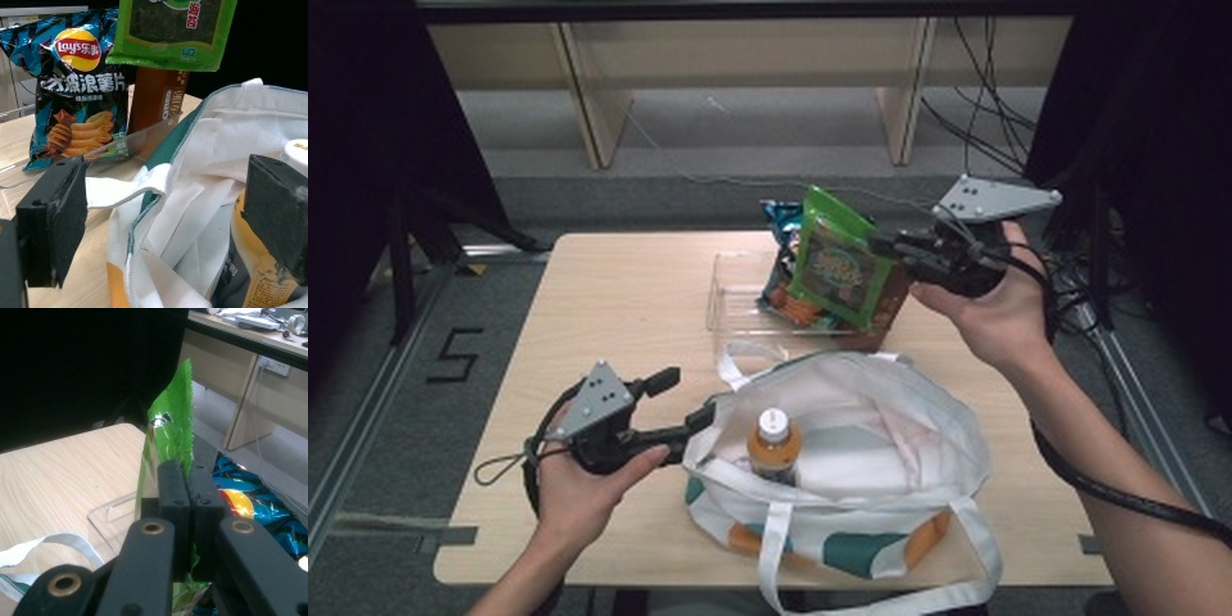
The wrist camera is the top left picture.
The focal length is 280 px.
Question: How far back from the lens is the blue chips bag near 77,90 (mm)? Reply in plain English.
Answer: 322mm.

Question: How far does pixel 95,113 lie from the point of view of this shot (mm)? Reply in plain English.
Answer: Close to 339mm.

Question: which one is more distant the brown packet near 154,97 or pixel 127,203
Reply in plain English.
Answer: That would be the brown packet near 154,97.

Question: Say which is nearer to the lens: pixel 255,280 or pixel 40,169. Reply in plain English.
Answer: Pixel 255,280 sits closer.

